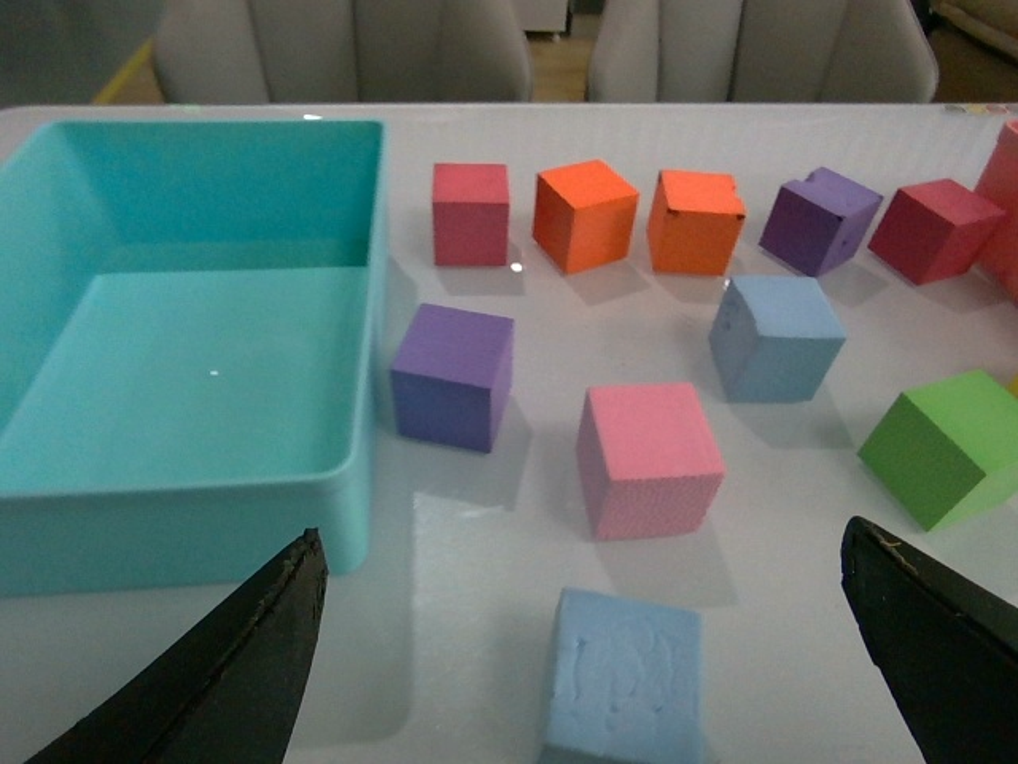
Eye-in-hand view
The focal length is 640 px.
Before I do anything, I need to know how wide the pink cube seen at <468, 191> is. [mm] roughly 57 mm
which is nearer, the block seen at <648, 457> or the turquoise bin The block is nearer.
